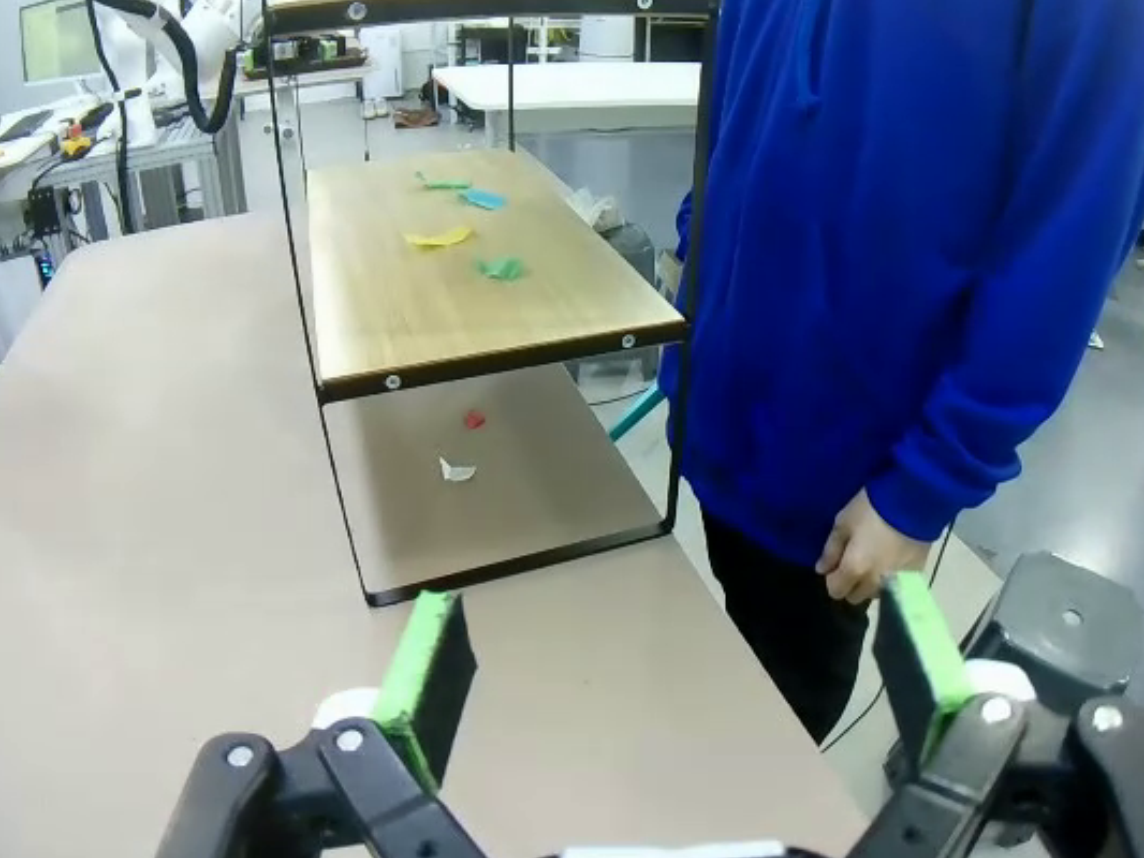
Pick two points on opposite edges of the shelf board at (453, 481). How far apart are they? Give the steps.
Physical span ≈ 20.6 cm
Endpoints: (346, 508), (609, 443)
Span in the image = √((609 - 346)² + (508 - 443)²) = 271 px
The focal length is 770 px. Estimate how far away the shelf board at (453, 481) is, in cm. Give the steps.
Distance = focal length × physical span / span in the image = 770 × 20.6 / 271 = 58.5 cm
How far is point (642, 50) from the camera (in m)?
5.453
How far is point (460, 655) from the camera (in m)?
0.128
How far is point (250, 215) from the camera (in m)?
1.012
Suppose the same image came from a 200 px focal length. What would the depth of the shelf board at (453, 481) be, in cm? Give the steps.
Distance = focal length × physical span / span in the image = 200 × 20.6 / 271 = 15.2 cm
